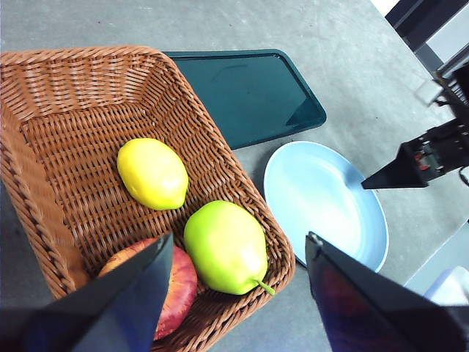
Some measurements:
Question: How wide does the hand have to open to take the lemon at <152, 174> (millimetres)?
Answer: 55 millimetres

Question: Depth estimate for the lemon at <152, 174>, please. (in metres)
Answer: 0.294 metres

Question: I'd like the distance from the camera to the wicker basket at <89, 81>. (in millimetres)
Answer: 346 millimetres

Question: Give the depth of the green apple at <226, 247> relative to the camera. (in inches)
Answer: 10.7 inches

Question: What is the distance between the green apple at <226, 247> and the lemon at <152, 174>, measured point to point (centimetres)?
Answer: 9.2 centimetres

